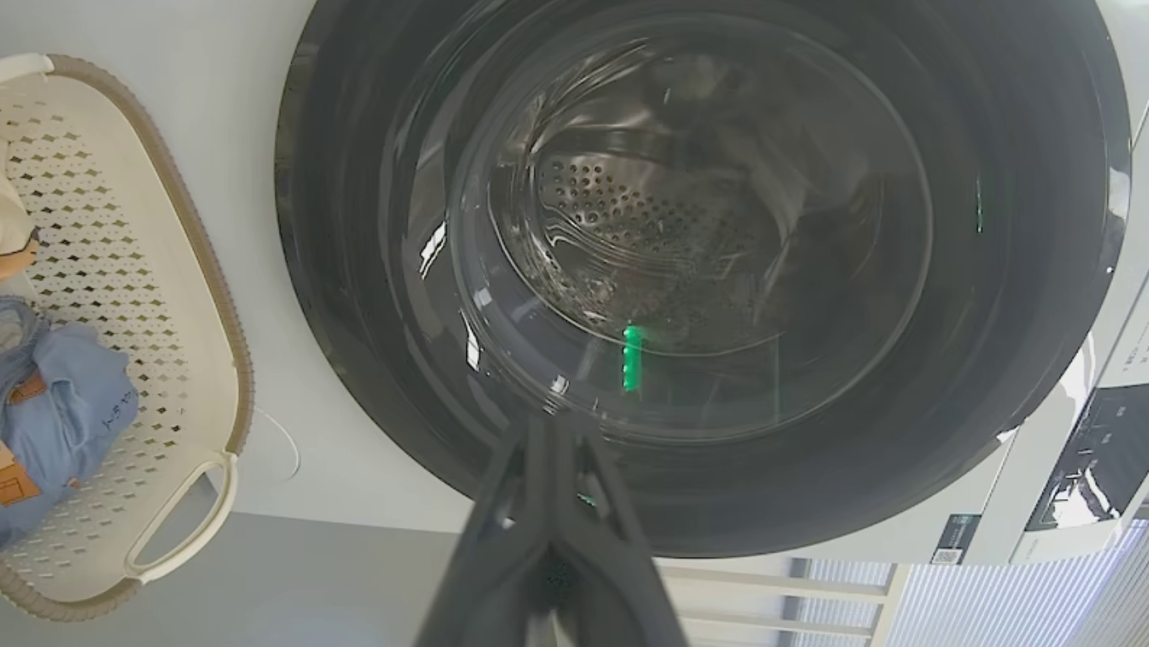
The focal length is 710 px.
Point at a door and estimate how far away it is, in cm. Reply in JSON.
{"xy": [1033, 89], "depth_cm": 33.1}
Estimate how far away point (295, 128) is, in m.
0.39
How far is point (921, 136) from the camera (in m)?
0.38
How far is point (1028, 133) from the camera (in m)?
0.34
